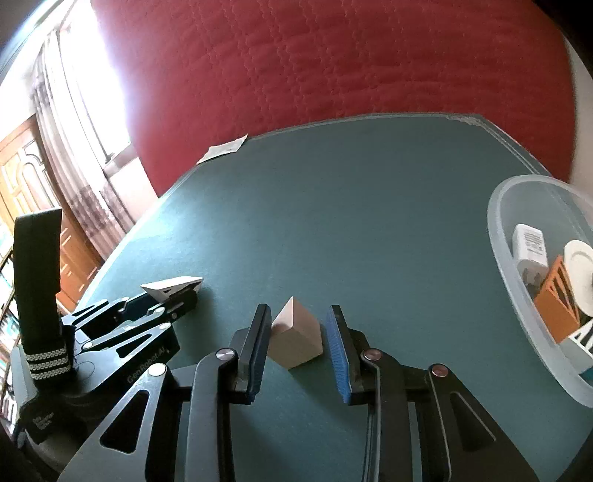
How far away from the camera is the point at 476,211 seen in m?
0.165

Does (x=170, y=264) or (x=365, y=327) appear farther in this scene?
(x=170, y=264)

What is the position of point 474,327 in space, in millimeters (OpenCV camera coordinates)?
(109, 47, 103)

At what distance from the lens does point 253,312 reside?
16.5 cm

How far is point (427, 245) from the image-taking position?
6.28 inches

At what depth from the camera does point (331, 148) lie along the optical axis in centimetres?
35.0

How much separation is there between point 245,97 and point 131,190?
1338 millimetres

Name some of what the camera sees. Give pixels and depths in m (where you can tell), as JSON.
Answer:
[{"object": "orange block", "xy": [556, 303]}, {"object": "pale wooden prism-shaped block", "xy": [296, 340], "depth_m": 0.115}, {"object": "white adapter", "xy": [529, 246]}, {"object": "clear plastic bowl", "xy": [499, 222]}]

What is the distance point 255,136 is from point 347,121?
0.259m

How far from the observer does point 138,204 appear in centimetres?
140.0

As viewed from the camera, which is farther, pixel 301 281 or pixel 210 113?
pixel 210 113

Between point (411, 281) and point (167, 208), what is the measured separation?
0.435 m

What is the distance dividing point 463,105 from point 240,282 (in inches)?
25.01

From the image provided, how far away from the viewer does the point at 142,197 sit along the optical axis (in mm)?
1336

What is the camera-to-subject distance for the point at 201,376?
62 mm

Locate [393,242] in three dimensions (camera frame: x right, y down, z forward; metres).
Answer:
(0.077, -0.007, 0.173)

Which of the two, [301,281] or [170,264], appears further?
[170,264]

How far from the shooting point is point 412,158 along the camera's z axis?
262 mm
